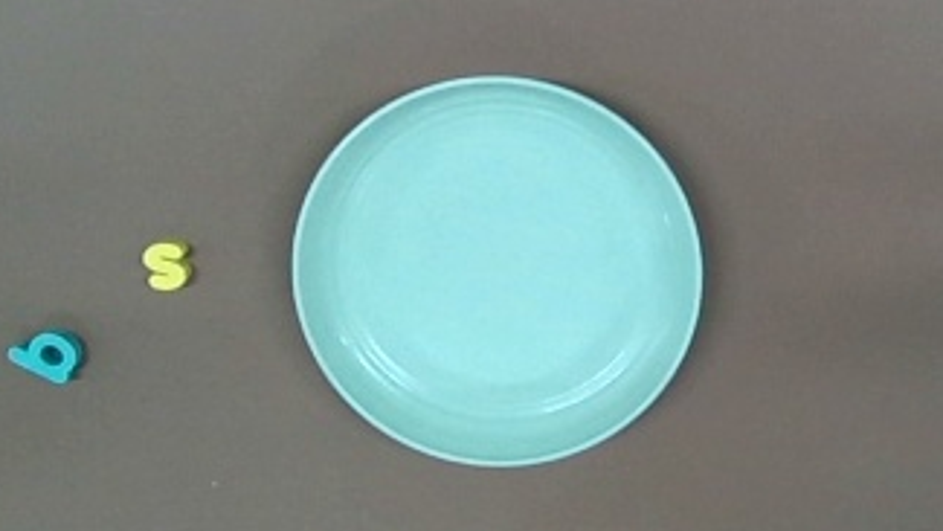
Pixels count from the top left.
Looking at the picture, what's the actual width of the blue plate in cm? -> About 19.6 centimeters
